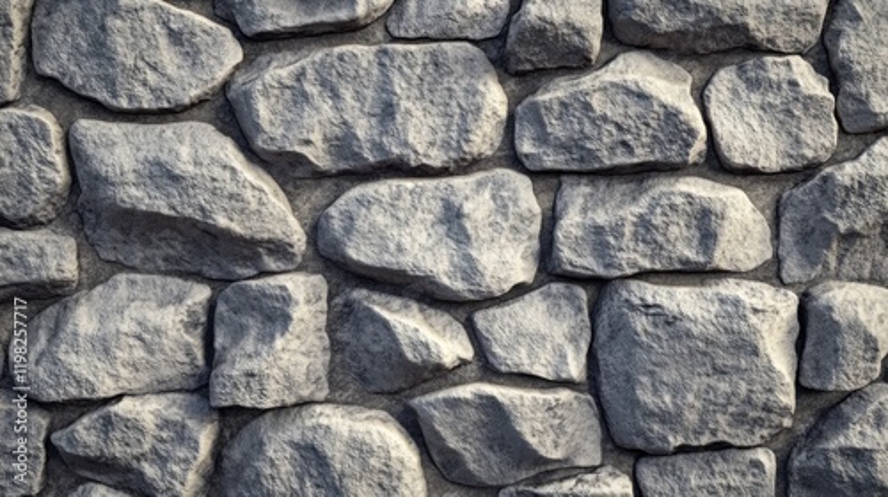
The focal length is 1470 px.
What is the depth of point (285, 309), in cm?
189.0
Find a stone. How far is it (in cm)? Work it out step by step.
Pixel: (370, 103)
Endpoints: (235, 110), (505, 103)
Apparent size = √((505 − 235)² + (110 − 103)²) = 270 px
True size ≈ 35.0 cm
Depth = focal length × true size ÷ apparent size = 1470 × 35.0 ÷ 270 = 190.6 cm
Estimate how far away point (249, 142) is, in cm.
191.4
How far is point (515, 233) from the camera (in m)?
1.918
